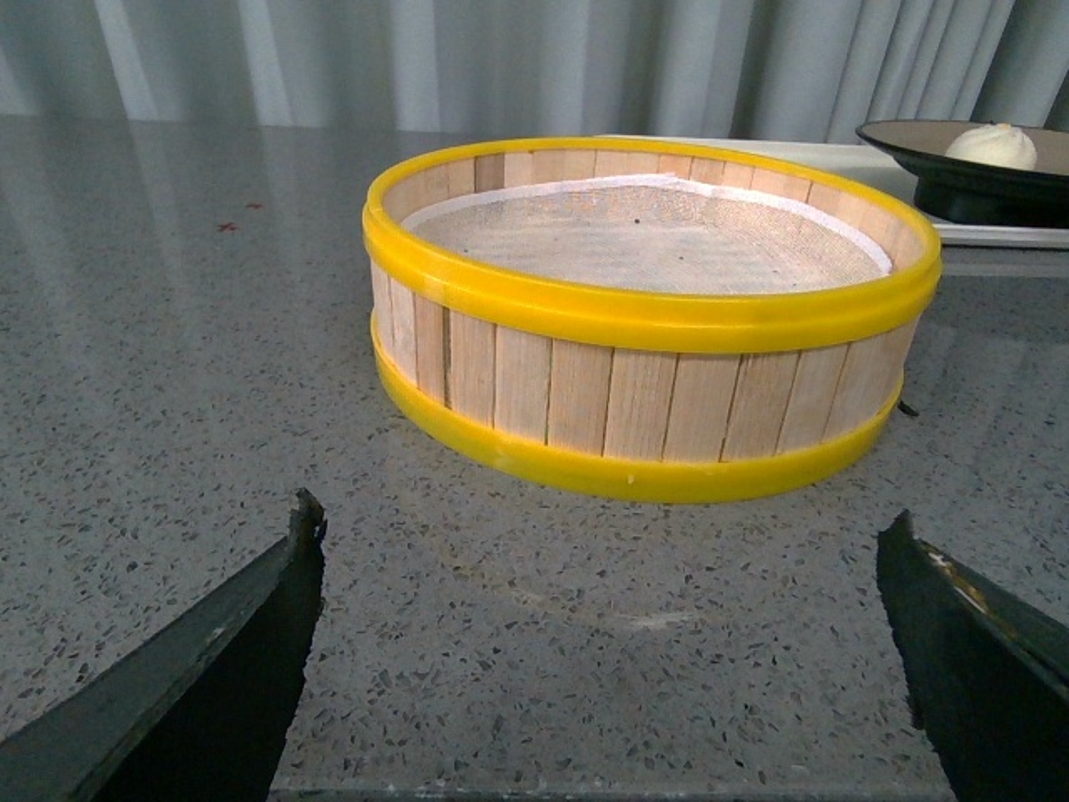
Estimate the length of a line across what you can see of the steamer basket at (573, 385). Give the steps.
True size: about 17.5 cm
Opposite edges: (375, 293), (907, 346)
Size in pixels = sqrt((907 - 375)^2 + (346 - 293)^2) = 535 px
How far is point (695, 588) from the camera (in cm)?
17.7
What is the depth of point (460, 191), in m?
0.327
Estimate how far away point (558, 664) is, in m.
0.155
